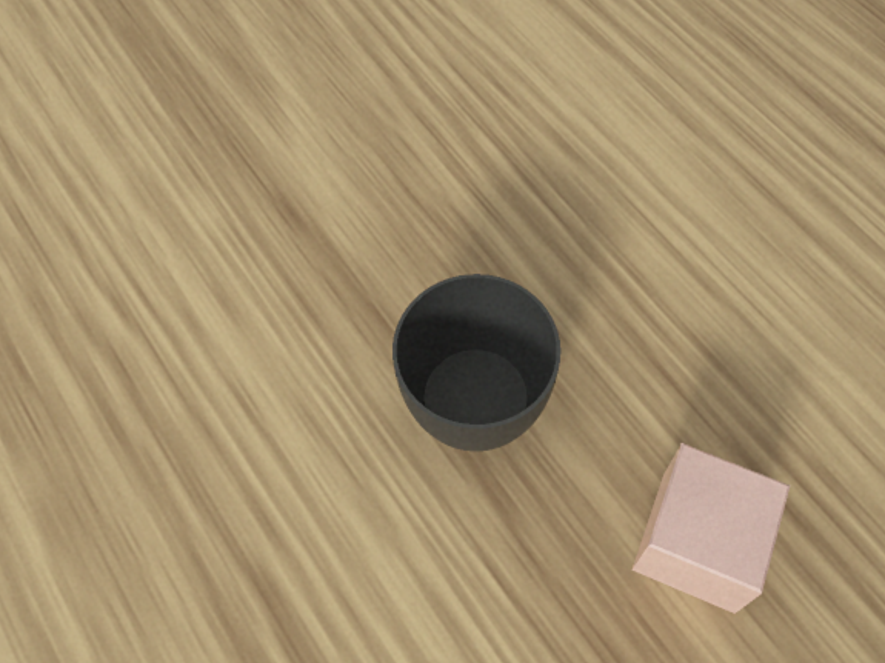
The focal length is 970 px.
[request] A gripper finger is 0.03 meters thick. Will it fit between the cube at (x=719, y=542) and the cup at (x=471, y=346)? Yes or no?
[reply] yes
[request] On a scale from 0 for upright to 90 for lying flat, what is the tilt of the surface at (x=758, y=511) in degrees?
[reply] 90
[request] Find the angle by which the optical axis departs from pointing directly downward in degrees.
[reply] 25
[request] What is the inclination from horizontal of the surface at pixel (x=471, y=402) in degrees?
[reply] 0
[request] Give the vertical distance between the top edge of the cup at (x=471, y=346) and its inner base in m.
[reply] 0.05
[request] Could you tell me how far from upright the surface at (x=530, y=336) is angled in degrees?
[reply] 9
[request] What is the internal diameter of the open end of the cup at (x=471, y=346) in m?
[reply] 0.06
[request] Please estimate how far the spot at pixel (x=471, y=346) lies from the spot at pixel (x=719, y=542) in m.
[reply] 0.14
